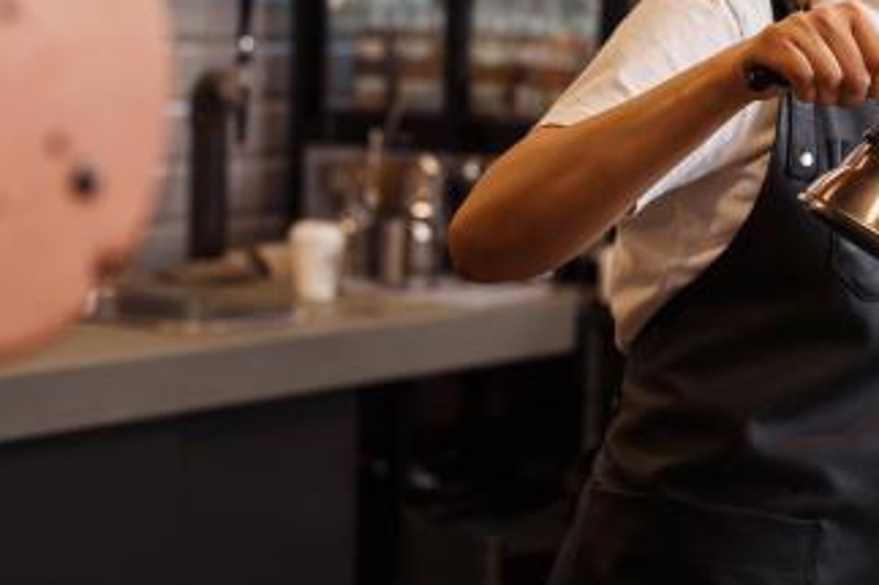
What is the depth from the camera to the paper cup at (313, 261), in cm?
351.2
